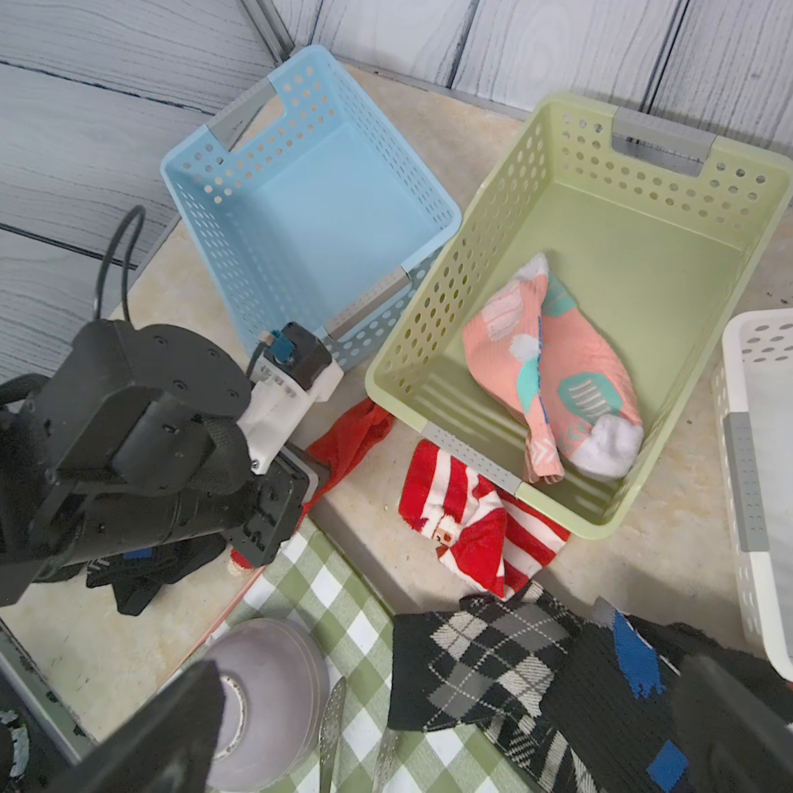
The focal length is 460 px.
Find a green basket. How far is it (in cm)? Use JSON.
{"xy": [488, 251], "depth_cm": 41.8}
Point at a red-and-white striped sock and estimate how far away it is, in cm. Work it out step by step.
Pixel: (473, 524)
Edge pixels: (405, 484), (539, 570)
Apparent size = √((539 − 405)² + (570 − 484)²) = 159 px
True size ≈ 12.2 cm
Depth = focal length × true size ÷ apparent size = 460 × 12.2 ÷ 159 = 35.3 cm
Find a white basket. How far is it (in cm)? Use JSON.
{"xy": [746, 467], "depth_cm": 28.2}
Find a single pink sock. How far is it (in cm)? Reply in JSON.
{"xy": [559, 365], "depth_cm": 37.7}
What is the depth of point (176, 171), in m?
0.481
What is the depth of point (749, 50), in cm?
36.8
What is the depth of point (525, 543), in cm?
37.0
